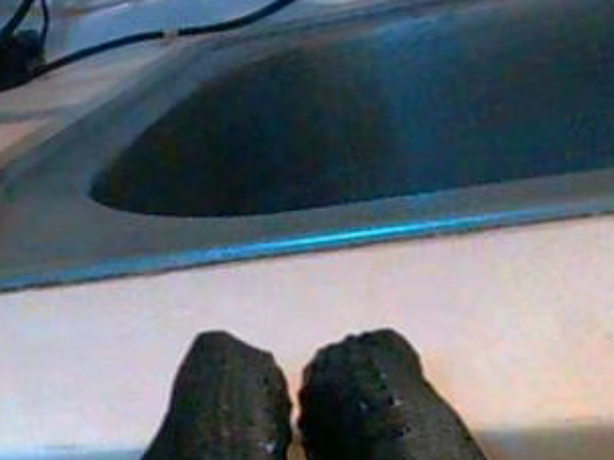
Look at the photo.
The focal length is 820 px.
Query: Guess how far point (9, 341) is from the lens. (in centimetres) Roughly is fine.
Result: 16 centimetres
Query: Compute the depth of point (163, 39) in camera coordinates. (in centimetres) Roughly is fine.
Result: 60 centimetres
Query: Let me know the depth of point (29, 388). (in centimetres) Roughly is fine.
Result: 14 centimetres
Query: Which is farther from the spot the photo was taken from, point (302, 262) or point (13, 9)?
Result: Point (13, 9)
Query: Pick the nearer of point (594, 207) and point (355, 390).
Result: Point (355, 390)
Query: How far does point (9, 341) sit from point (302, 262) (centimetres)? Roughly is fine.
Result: 6 centimetres
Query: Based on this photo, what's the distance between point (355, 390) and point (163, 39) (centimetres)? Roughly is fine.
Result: 55 centimetres
